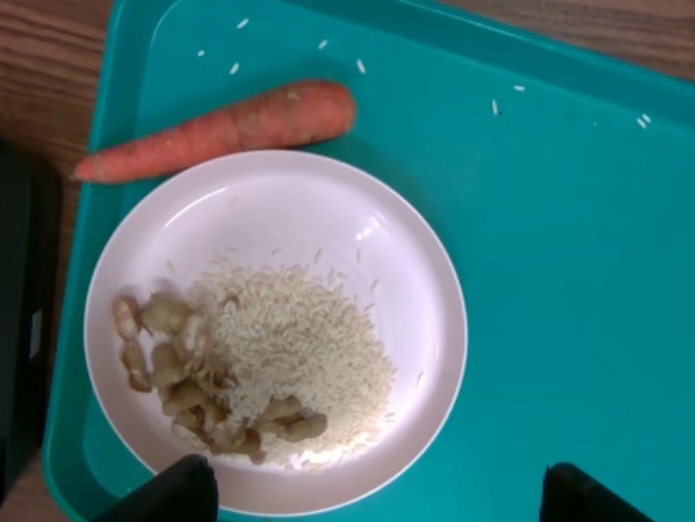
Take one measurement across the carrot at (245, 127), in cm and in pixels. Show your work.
Real span ≈ 12.7 cm
Opposite edges: (73, 171), (354, 100)
Span in pixels = √((354 − 73)² + (171 − 100)²) = 290 px
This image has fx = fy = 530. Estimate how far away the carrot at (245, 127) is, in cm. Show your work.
Depth = focal length × real span ÷ span in pixels = 530 × 12.7 ÷ 290 = 23.2 cm
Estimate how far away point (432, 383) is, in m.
0.280
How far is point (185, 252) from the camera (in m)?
0.260
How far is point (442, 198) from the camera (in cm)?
27.4
